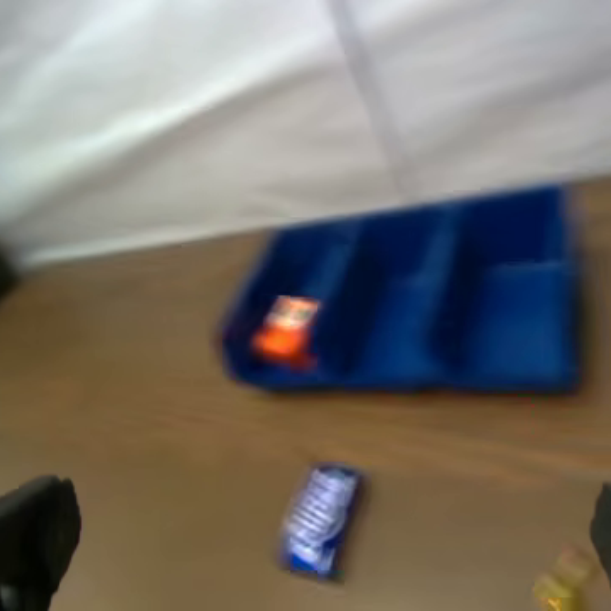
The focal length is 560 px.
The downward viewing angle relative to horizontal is 36 degrees.
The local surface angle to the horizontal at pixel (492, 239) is 83 degrees.
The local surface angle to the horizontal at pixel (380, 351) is 1 degree.
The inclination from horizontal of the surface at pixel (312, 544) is 5 degrees.
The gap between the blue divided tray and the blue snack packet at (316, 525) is 0.071 m.
